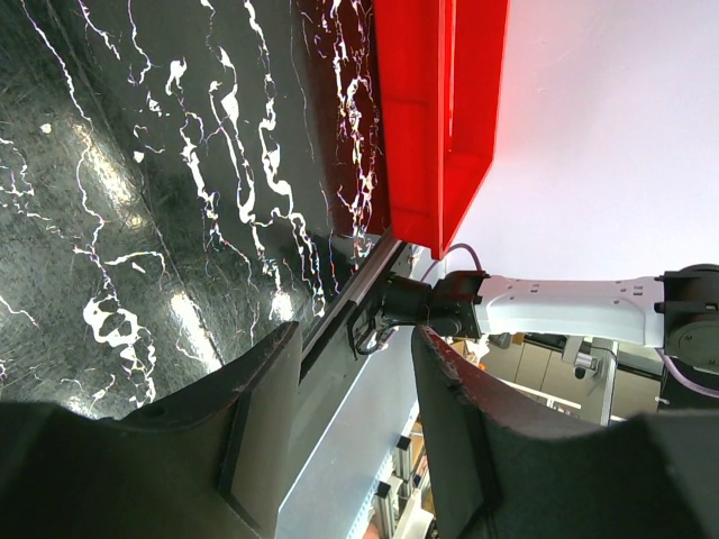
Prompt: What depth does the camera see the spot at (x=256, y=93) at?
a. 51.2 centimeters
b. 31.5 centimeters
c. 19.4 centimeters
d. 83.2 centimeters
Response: b

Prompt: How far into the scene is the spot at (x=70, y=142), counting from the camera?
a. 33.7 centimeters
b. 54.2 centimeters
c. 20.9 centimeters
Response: c

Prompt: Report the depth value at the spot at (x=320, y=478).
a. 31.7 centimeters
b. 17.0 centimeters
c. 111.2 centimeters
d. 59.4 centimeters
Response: d

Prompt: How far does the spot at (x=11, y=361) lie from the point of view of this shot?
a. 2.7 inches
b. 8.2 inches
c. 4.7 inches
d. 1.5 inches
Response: b

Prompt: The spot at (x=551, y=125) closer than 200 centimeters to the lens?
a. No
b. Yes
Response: b

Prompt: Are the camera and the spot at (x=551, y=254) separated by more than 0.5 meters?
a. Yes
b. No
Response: a

